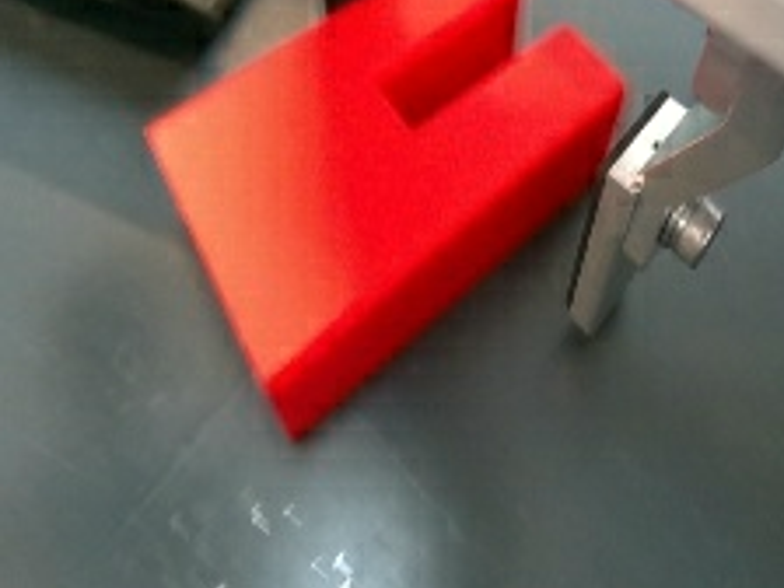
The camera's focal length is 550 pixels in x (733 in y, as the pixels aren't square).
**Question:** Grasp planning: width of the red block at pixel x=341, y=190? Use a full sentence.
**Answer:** Edge to edge, the red block at pixel x=341, y=190 spans 7.5 centimeters.

